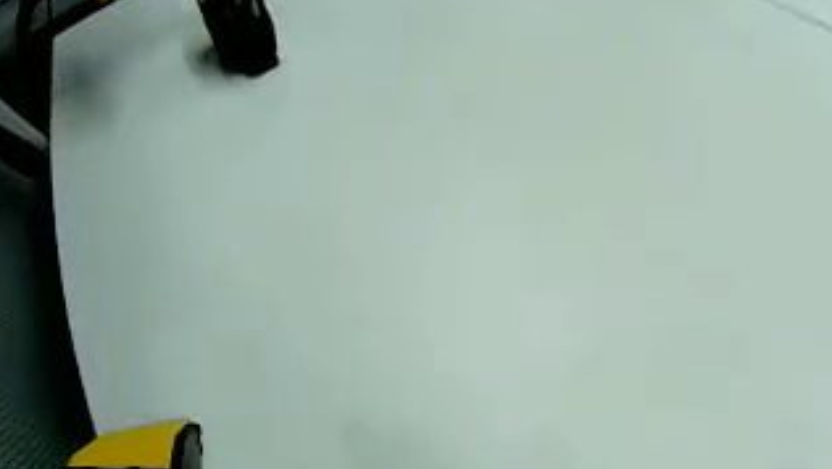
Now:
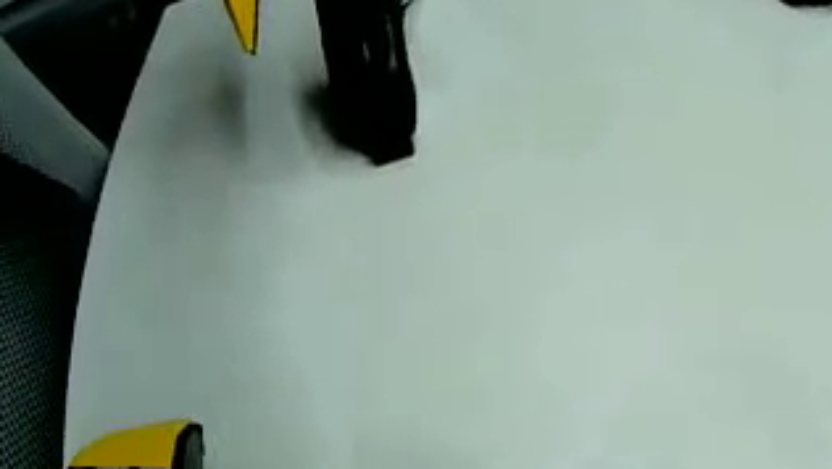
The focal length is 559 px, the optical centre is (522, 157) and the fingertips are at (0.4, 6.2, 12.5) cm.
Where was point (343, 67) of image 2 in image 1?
[219, 20]
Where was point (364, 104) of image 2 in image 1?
[240, 35]
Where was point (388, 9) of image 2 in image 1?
out of view
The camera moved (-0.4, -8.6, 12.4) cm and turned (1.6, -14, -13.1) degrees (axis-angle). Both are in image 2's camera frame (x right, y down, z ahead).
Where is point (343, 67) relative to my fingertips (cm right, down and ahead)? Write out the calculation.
Same point in image 1: (219, 20)
Lens distortion: too large to triangulate
Depth by eye ≈ 29.2 cm
Right of the camera ≈ -9.8 cm
Down from the camera ≈ -5.0 cm
Offset = (right, down, depth) - fingertips = (-9.8, -5.0, 29.2) - (0.4, 6.2, 12.5) = (-10.2, -11.2, 16.7) cm
Between the fingers? no
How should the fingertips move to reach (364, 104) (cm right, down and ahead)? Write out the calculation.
Same point in image 1: (240, 35)
Lens distortion: too large to triangulate
Depth by eye ≈ 29.2 cm
Right of the camera ≈ -8.5 cm
Down from the camera ≈ -2.9 cm
Offset = (right, down, depth) - fingertips = (-8.5, -2.9, 29.2) - (0.4, 6.2, 12.5) = (-8.9, -9.1, 16.7) cm
Between the fingers? no
